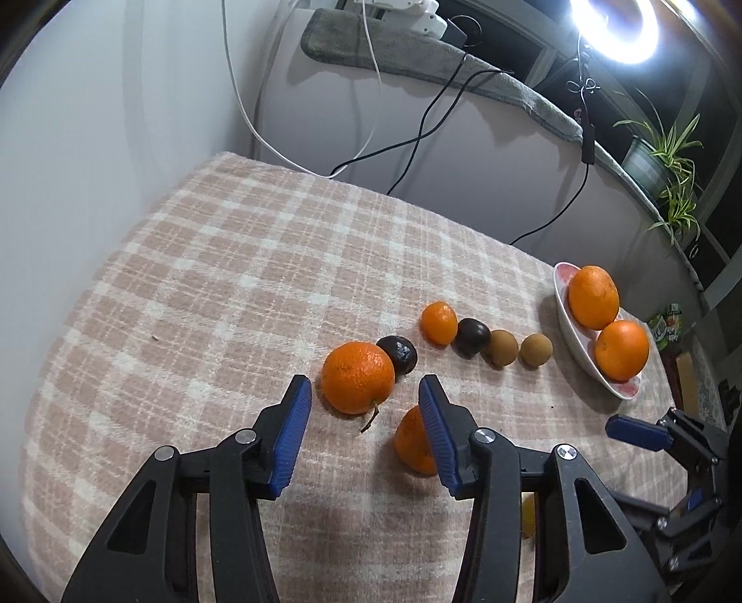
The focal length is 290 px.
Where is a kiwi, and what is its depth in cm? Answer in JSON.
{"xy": [537, 348], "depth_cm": 19.1}
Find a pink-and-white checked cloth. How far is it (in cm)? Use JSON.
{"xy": [259, 266], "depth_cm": 18.2}
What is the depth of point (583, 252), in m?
0.470
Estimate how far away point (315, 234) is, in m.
0.216
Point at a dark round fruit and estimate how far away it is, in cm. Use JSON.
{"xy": [403, 355], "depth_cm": 15.5}
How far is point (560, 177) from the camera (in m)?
0.360
